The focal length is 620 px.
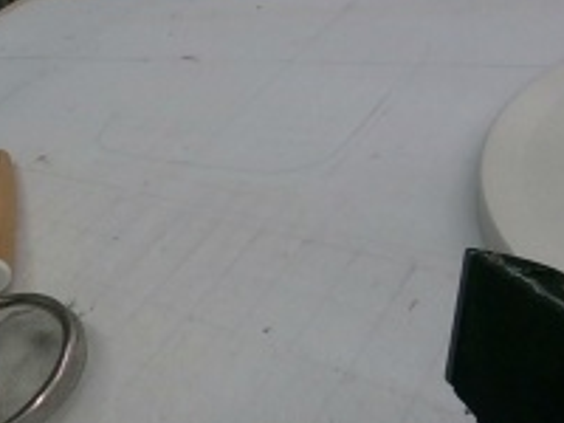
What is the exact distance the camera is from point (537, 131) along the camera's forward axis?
0.233 metres

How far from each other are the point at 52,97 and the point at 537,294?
14.68 inches

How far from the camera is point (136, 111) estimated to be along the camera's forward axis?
34.8cm

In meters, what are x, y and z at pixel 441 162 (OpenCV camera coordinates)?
(0.058, -0.018, 0.250)

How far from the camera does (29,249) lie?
0.258m

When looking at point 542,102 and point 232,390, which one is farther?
point 542,102

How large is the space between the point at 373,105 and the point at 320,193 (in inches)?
2.59

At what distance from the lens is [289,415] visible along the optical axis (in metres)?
0.168

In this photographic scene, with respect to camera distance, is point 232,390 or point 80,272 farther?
point 80,272

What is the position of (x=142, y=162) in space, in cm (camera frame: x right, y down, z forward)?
(-6.9, -2.5, 30.0)

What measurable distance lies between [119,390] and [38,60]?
0.362m

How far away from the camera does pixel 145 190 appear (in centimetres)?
27.7

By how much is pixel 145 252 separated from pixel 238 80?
0.145m

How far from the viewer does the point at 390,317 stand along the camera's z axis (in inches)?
7.53

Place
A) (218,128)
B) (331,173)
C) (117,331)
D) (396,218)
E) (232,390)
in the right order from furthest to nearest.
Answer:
(218,128) > (331,173) > (396,218) > (117,331) > (232,390)

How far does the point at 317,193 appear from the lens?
249mm

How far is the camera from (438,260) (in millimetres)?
207

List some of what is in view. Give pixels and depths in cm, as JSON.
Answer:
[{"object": "strainer", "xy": [26, 348], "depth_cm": 20.7}]
